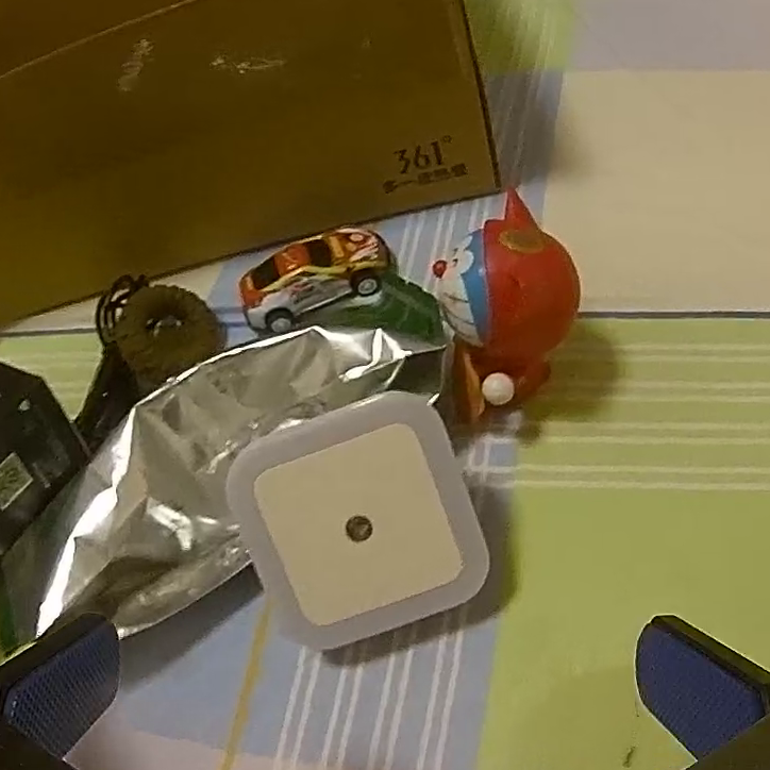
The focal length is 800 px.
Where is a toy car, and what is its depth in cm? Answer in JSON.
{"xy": [335, 264], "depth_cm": 31.6}
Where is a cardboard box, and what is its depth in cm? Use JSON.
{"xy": [240, 57], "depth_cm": 27.2}
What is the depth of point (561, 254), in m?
0.238
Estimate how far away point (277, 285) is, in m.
0.315
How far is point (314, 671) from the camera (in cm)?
23.9
